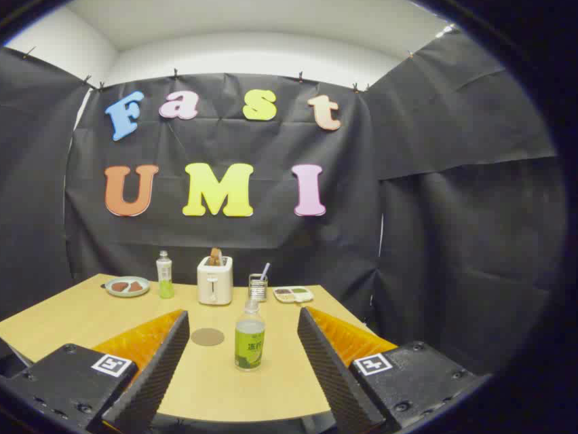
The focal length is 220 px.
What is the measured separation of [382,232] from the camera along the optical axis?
1.152 meters

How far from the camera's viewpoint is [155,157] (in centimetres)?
91.5

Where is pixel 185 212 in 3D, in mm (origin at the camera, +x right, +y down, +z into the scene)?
(-480, -28, 943)

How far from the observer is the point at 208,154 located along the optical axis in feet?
3.282

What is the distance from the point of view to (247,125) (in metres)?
1.061

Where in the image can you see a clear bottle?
(249,336)

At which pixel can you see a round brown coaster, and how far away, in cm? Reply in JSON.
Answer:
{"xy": [207, 336], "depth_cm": 47.7}

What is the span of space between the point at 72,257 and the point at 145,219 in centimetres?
55.3

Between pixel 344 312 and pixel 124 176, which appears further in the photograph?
pixel 124 176

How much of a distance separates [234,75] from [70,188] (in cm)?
125.1

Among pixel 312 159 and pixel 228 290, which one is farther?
pixel 312 159

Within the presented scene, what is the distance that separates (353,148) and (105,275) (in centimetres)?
156.0

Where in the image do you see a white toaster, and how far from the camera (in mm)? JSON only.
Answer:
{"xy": [214, 280], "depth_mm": 683}

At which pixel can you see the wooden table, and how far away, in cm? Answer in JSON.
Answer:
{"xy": [91, 314], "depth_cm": 39.3}

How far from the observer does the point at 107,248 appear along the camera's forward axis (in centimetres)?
80.0

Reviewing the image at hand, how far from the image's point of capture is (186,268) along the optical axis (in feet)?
3.011

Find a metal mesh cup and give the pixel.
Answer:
[258, 286]

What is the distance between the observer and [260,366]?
14.86 inches

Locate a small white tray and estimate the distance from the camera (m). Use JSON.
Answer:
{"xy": [293, 294], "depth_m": 0.821}

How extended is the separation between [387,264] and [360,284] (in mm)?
201

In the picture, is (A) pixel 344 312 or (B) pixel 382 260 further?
(B) pixel 382 260

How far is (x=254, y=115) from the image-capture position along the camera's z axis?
1.070 meters

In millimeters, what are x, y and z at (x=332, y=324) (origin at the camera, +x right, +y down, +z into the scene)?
(30, 75, 118)
